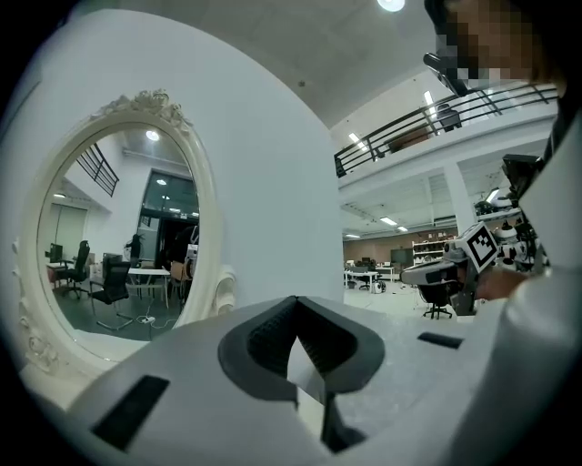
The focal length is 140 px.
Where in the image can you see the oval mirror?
(119, 228)

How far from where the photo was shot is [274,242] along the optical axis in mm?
426

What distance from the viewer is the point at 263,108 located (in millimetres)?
471

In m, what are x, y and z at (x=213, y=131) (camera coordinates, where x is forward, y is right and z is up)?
(0.336, -0.250, 0.309)

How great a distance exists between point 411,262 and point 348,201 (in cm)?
399.5

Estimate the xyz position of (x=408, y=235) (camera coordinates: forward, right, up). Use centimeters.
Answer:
(453.7, 458.7, -19.3)

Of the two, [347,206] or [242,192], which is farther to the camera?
[347,206]

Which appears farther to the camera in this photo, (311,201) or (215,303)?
(311,201)

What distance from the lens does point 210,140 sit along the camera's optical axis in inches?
12.98

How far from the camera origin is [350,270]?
17.325 feet

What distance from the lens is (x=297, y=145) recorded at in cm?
56.5

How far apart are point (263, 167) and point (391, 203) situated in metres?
4.040

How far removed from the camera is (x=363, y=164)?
107.54 inches

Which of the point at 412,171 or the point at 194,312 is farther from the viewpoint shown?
the point at 412,171

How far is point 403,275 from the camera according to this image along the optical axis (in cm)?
22.5

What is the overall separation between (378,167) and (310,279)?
2589mm

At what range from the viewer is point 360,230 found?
205.07 inches

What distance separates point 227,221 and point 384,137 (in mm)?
3579
